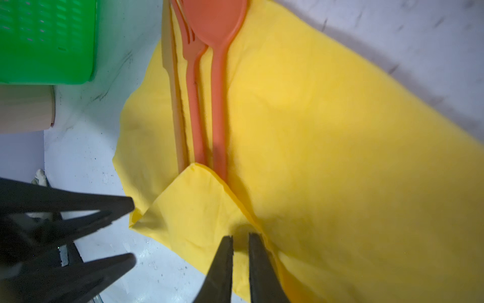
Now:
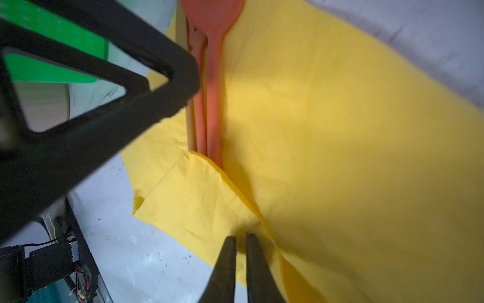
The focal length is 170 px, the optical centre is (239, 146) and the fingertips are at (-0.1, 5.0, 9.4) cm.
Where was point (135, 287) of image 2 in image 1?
[128, 294]
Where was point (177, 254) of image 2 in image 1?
[172, 264]
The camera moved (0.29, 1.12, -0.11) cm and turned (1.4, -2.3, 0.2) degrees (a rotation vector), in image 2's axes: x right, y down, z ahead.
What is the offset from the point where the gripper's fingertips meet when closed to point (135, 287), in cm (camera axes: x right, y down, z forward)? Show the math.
In image 1: (128, 294)
Lens distortion: small
With the camera's turn undone = (128, 294) rotated by (-1.4, 2.3, -0.2) degrees = (136, 298)
Parallax in y = 298 − 287 = 11 px
Pixels from centre = 298 − 146 = 152 px
Depth = (focal length × move down − pixels from centre × move ahead) ÷ parallax = (170 × 1.12 − 152 × (-0.11)) ÷ 11 = (190.4 − (-16.72)) ÷ 11 = 207.12 ÷ 11 = 18.8 cm
Right of the camera ≈ -11.5 cm
Down from the camera ≈ 14.6 cm
Offset = (right, down, depth) − fingertips = (-11.5, 14.6, 18.8) − (-0.1, 5.0, 9.4) = (-11.4, 9.6, 9.4) cm
If I closed now, would that point be between the fingertips? no
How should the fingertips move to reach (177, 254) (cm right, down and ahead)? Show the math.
In image 1: (172, 264)
Lens distortion: small, but non-square pixels can throw off triangulation
Estimated depth ≈ 14.3 cm
Right of the camera ≈ -5.2 cm
Down from the camera ≈ 8.5 cm
Offset = (right, down, depth) − fingertips = (-5.2, 8.5, 14.3) − (-0.1, 5.0, 9.4) = (-5.1, 3.5, 4.9) cm
If I closed now, would that point be between the fingertips? no
